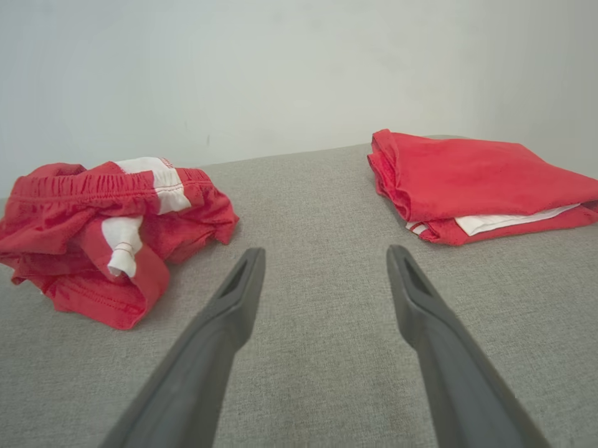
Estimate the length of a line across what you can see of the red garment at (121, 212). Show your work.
Real span ≈ 13.3 cm
Opposite edges: (69, 310), (151, 157)
Span in the image = √((151 − 69)² + (310 − 157)²) = 174 px
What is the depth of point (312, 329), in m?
0.207
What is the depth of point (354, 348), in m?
0.194
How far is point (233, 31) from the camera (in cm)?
51.5
